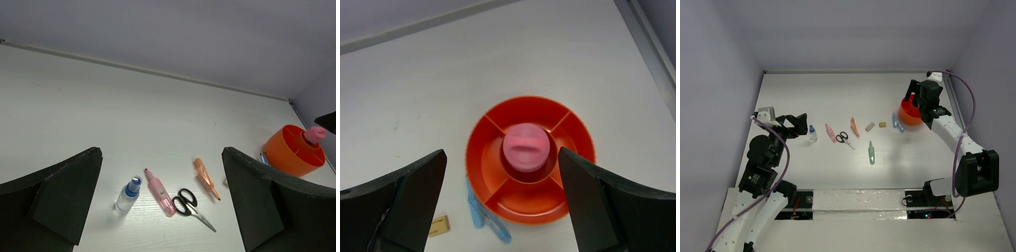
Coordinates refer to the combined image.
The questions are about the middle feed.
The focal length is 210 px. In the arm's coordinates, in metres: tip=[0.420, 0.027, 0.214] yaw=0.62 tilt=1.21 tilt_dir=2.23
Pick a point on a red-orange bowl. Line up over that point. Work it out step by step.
Red-orange bowl: at (519, 194)
Spot straight below the gripper: (510, 164)
Offset right in the image ~ 0.003 m
Offset up in the image ~ -0.025 m
Image right, in the arm's axes = (cos(yaw), sin(yaw)) = (cos(0.62), sin(0.62)) = (0.814, 0.581)
Image up, in the arm's axes = (-sin(yaw), cos(yaw)) = (-0.581, 0.814)
Move = offset right * image right + offset up * image up = 0.003 * (0.814, 0.581) + (-0.025) * (-0.581, 0.814) = (0.017, -0.019) m
Target = tip + move = (0.420, 0.027) + (0.017, -0.019) = (0.437, 0.008) m
Length of the move = sqrt(0.017**2 + (-0.019)**2) = 0.025 m
Lined up already (within 0.02 m)? 0.025 >= 0.02, so no
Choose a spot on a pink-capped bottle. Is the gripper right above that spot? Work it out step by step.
Pink-capped bottle: at (526, 147)
Spot straight below the gripper: (510, 164)
Offset right in the image ~ 0.017 m
Offset up in the image ~ 0.015 m
Image right, in the arm's axes = (cos(yaw), sin(yaw)) = (cos(0.62), sin(0.62)) = (0.814, 0.581)
Image up, in the arm's axes = (-sin(yaw), cos(yaw)) = (-0.581, 0.814)
Move = offset right * image right + offset up * image up = 0.017 * (0.814, 0.581) + 0.015 * (-0.581, 0.814) = (0.005, 0.022) m
Target = tip + move = (0.420, 0.027) + (0.005, 0.022) = (0.425, 0.049) m
Length of the move = sqrt(0.005**2 + 0.022**2) = 0.023 m
Lined up (within 0.02 m)? 0.023 >= 0.02, so no
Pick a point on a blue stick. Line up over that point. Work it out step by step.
Blue stick: at (485, 218)
Spot straight below the gripper: (510, 164)
Offset right in the image ~ -0.054 m
Offset up in the image ~ -0.057 m
Image right, in the arm's axes = (cos(yaw), sin(yaw)) = (cos(0.62), sin(0.62)) = (0.814, 0.581)
Image up, in the arm's axes = (-sin(yaw), cos(yaw)) = (-0.581, 0.814)
Move = offset right * image right + offset up * image up = -0.054 * (0.814, 0.581) + (-0.057) * (-0.581, 0.814) = (-0.011, -0.078) m
Target = tip + move = (0.420, 0.027) + (-0.011, -0.078) = (0.409, -0.051) m
Length of the move = sqrt((-0.011)**2 + (-0.078)**2) = 0.079 m
Lined up already (within 0.02 m)? 0.079 >= 0.02, so no
